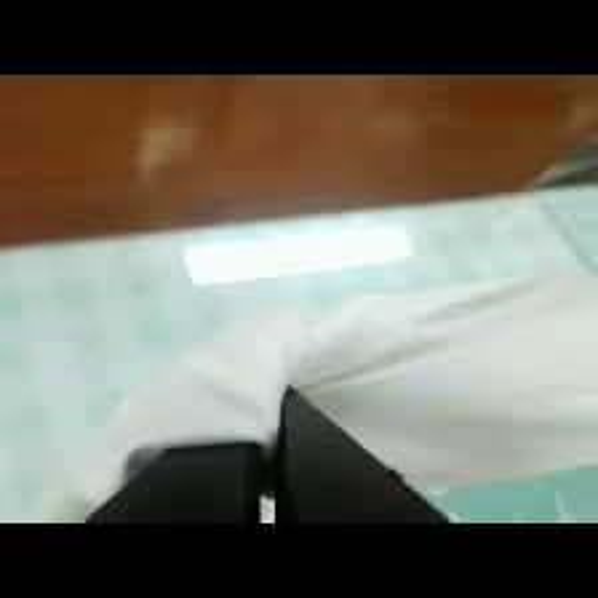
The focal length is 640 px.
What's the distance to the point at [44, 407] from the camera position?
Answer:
The point at [44, 407] sits about 65.3 cm away.
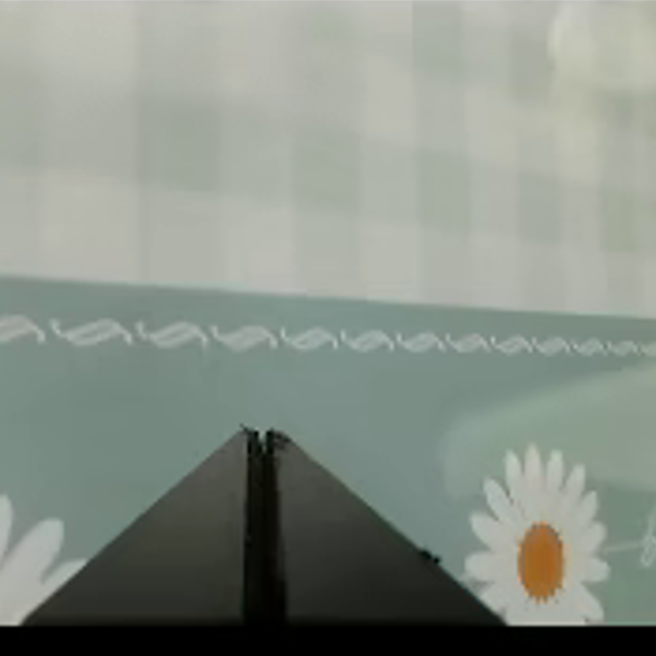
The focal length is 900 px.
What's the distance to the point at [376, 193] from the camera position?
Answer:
The point at [376, 193] sits about 43.1 cm away.
